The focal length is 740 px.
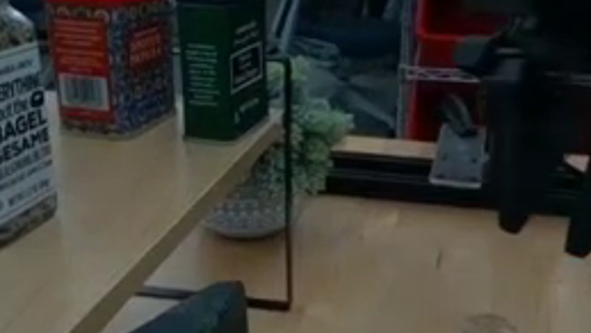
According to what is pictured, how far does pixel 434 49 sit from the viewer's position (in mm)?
1989

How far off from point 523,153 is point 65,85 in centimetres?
24.8

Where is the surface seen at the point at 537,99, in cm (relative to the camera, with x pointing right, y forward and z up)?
(12.2, 36.0, 3.4)

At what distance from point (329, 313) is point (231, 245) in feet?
0.437

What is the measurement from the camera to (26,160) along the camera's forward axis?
30.4 centimetres

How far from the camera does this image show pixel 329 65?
343.4 centimetres

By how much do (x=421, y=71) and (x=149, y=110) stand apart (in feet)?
5.423

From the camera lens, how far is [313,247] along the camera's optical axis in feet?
2.030

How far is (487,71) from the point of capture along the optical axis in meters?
0.379

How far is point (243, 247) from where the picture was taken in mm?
619

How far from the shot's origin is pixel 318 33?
337.6 centimetres

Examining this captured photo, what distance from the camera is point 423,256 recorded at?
59.8 centimetres

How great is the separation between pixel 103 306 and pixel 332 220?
0.413 metres

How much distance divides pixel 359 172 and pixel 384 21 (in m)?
2.697

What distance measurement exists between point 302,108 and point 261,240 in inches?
4.66

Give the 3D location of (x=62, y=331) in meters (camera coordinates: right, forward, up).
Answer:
(-0.073, 0.246, -0.053)

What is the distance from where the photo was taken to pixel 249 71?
0.420 metres

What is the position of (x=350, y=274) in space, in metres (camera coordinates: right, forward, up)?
(0.044, 0.575, -0.085)
